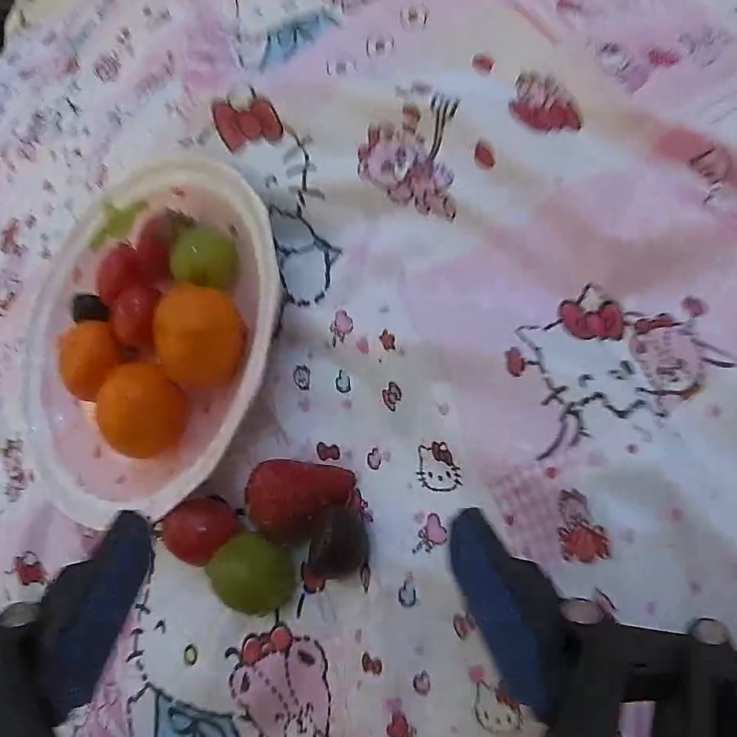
To be in the horizontal centre of the wrist-camera image, the red fruit seen at (200,529) would need to be nudged to the right.
toward the dark fruit seen at (340,543), the camera-relative depth direction for the white plate seen at (45,433): closer
Since the red fruit seen at (200,529) won't move, the dark fruit seen at (340,543) must go to the left in the image to meet it.
In this picture, the strawberry seen at (296,496) is positioned, with respect to the white plate seen at (45,433), to the right.
depth from camera, the green fruit seen at (251,573) vs the white plate seen at (45,433): closer
Horizontal move in the image needed to bring the white plate seen at (45,433) to the green fruit seen at (251,573): right.
